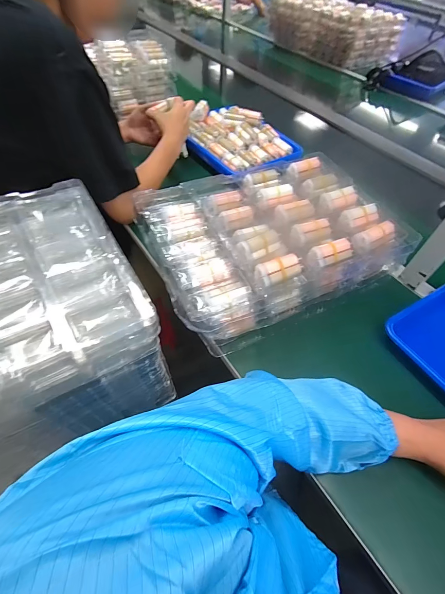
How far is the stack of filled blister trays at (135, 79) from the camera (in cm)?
90.1
